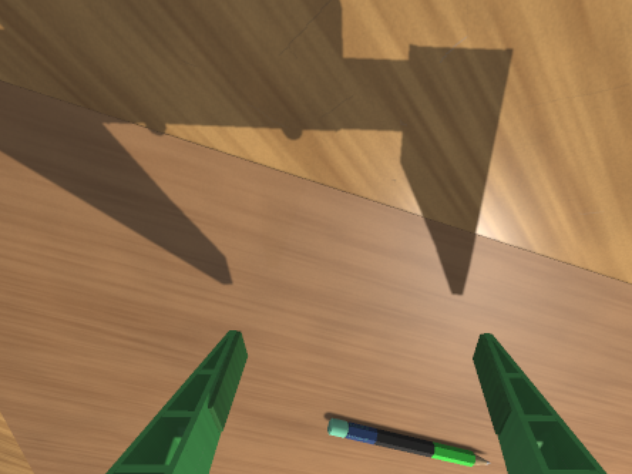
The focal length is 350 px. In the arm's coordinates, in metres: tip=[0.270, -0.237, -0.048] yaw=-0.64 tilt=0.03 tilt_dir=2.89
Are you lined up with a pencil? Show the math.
Pencil: pixel (403, 443)
Going straight down, the gripper lands at: (362, 304)
Error right in the image: about 0.026 m
Error up in the image: about -0.102 m
Image right, in the arm's axes = (cos(yaw), sin(yaw)) = (cos(-0.64), sin(-0.64)) = (0.802, -0.597)
Image up, in the arm's axes = (-sin(yaw), cos(yaw)) = (0.597, 0.802)
Move = error right * image right + error up * image up = 0.026 * (0.802, -0.597) + (-0.102) * (0.597, 0.802) = (-0.040, -0.097) m
Goal = tip + move = (0.270, -0.237) + (-0.040, -0.097) = (0.230, -0.334) m
Distance to move = sqrt((-0.040)^2 + (-0.097)^2) = 0.105 m
Lined up (within 0.02 m)? 0.105 >= 0.02, so no
